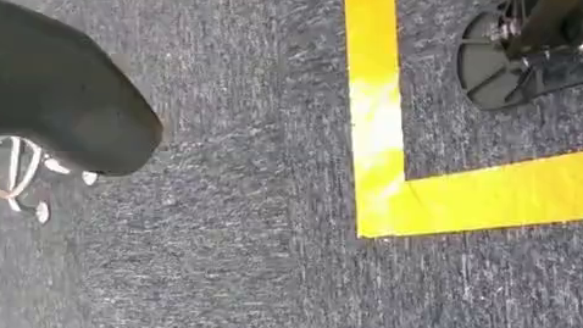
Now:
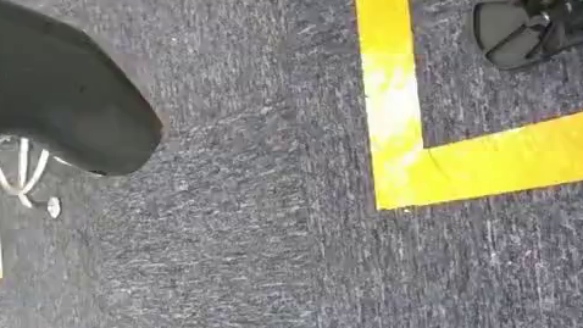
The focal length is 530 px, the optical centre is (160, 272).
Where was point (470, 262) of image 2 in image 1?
[444, 295]
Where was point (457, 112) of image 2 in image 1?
[439, 147]
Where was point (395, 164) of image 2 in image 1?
[377, 193]
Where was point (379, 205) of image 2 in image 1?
[360, 232]
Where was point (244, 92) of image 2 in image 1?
[234, 111]
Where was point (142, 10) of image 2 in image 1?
[138, 23]
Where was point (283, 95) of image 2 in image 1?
[272, 118]
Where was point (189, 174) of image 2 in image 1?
[177, 189]
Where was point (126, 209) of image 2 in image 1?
[113, 219]
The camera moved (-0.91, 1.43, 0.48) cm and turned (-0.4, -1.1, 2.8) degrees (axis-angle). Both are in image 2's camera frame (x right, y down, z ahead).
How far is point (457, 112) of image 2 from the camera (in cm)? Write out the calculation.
In image 1: (439, 147)
Lens distortion: small
Corrected for the turn = (439, 147) rotated by (0.4, 1.1, -2.8) degrees = (446, 128)
Disparity in y = 128 - 112 = 16 px
Pixels from centre = 128 - 272 = -144 px
Depth = (focal length * move down - pixels from centre * move ahead) / disparity = (530 * 1.43 - (-144) * 0.48) / 16 = (757.9 - (-69.12)) / 16 = 827.02 / 16 = 51.7 cm
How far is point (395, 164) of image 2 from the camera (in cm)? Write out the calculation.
In image 1: (377, 193)
Lens distortion: small
Corrected for the turn = (377, 193) rotated by (0.4, 1.1, -2.8) degrees = (385, 178)
Disparity in y = 178 - 164 = 14 px
Pixels from centre = 178 - 272 = -94 px
Depth = (focal length * move down - pixels from centre * move ahead) / disparity = (530 * 1.43 - (-94) * 0.48) / 14 = (757.9 - (-45.12)) / 14 = 803.02 / 14 = 57.4 cm
